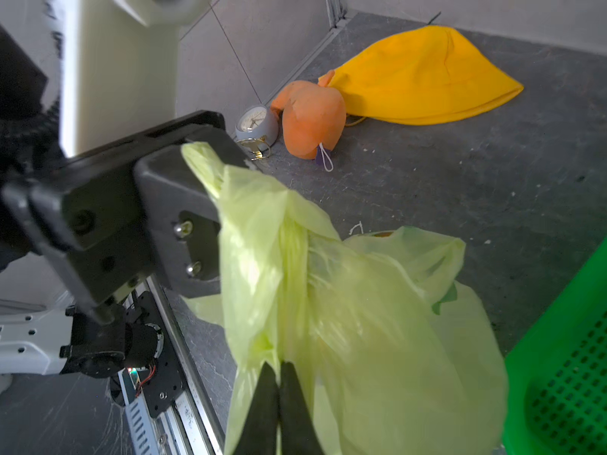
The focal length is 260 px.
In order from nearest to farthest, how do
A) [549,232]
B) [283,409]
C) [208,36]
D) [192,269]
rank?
[283,409]
[192,269]
[549,232]
[208,36]

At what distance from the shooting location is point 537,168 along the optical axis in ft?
1.15

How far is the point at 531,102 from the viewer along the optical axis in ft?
1.27

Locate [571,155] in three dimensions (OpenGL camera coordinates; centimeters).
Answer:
(33.0, 8.3, -34.4)

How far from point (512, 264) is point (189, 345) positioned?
0.46 m

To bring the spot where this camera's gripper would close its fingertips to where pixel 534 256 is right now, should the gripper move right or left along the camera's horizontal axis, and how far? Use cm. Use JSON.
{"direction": "right", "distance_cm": 27.0}

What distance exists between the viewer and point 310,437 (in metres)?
0.06

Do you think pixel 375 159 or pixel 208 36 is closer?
pixel 375 159

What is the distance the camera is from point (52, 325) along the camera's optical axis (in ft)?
0.93

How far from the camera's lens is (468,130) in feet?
1.31

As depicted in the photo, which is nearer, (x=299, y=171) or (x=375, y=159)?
(x=375, y=159)

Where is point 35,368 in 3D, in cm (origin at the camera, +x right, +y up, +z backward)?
(-31.0, -15.3, -27.0)

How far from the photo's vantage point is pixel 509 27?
44.2cm

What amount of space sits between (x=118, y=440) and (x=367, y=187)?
0.54 m

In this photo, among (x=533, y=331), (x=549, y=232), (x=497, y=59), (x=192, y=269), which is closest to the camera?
(x=192, y=269)

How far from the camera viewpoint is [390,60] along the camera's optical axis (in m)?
0.49

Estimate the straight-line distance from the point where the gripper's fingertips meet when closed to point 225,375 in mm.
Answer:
330

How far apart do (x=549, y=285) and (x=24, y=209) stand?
0.42 m

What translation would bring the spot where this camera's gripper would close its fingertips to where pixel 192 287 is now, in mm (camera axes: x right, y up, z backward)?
(-46, 25, -22)

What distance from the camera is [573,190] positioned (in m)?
0.33

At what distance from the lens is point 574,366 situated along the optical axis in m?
0.27

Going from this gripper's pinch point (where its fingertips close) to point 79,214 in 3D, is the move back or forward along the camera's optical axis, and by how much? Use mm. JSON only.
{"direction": "back", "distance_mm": 18}

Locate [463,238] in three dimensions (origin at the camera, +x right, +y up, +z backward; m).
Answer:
(0.204, -0.014, -0.345)

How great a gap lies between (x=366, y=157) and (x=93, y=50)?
0.41 m

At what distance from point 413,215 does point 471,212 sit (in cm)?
6.8

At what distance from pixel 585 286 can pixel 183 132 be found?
11.91 inches
